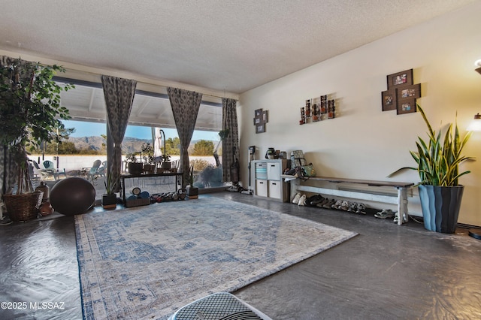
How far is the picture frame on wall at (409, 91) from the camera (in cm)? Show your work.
Opposite edges: (396, 91), (421, 91)
Real size across the line of sight ≈ 37.5 cm
Size in pixels = 421 - 396 = 25 px
Focal length ≈ 220 px
Distance = focal length * real size / size in pixels = 220 * 37.5 / 25 = 330.0 cm
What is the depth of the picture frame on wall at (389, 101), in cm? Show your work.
Opposite edges: (388, 89), (388, 111)
Real size across the line of sight ≈ 34.6 cm
Size in pixels = 111 - 89 = 22 px
Distance = focal length * real size / size in pixels = 220 * 34.6 / 22 = 346.0 cm
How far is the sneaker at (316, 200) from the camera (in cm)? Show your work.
Opposite edges: (306, 205), (323, 196)
Real size across the line of sight ≈ 37.1 cm
Size in pixels = sqrt((323 - 306)^2 + (205 - 196)^2) = 19 px
Distance = focal length * real size / size in pixels = 220 * 37.1 / 19 = 429.6 cm
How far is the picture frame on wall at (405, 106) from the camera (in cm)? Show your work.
Opposite edges: (396, 106), (416, 106)
Real size across the line of sight ≈ 30.5 cm
Size in pixels = 416 - 396 = 20 px
Distance = focal length * real size / size in pixels = 220 * 30.5 / 20 = 335.5 cm
